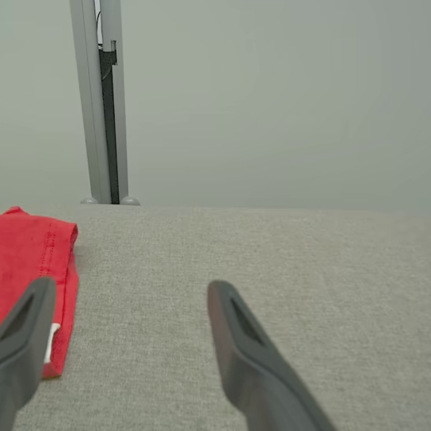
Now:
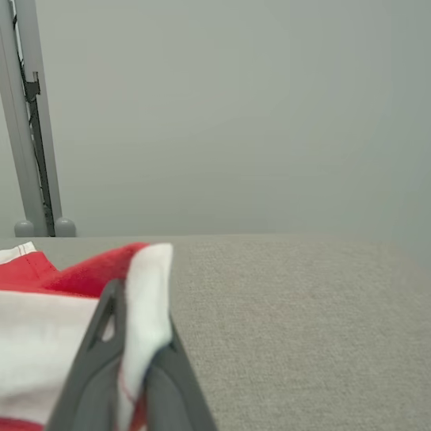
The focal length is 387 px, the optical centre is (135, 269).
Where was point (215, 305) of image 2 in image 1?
[321, 272]
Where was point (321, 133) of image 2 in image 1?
[417, 113]
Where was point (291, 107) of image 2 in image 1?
[385, 83]
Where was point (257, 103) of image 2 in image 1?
[347, 78]
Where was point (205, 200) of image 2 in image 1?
[281, 184]
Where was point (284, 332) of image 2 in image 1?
[407, 304]
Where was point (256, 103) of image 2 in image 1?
[347, 77]
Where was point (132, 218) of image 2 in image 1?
[201, 200]
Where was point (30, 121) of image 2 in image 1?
[103, 94]
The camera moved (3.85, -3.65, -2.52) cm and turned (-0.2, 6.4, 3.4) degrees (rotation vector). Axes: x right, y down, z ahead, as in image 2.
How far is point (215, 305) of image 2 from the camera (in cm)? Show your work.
Match in image 1: (321, 272)
Lens distortion: small
Without the rotation = (321, 272) rotated by (0.2, -6.4, -3.4) degrees = (270, 261)
Shift in x = 270 - 215 = 55 px
Pixels from centre = 270 - 135 = 135 px
Depth = (focal length × move right - pixels from centre × move ahead) / shift = (387 × 3.85 - 135 × (-2.52)) / 55 = (1489.95 - (-340.2)) / 55 = 1830.15 / 55 = 33.3 cm
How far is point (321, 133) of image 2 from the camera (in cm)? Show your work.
Match in image 1: (417, 113)
Lens distortion: too large to triangulate
Depth ≈ 65.7 cm
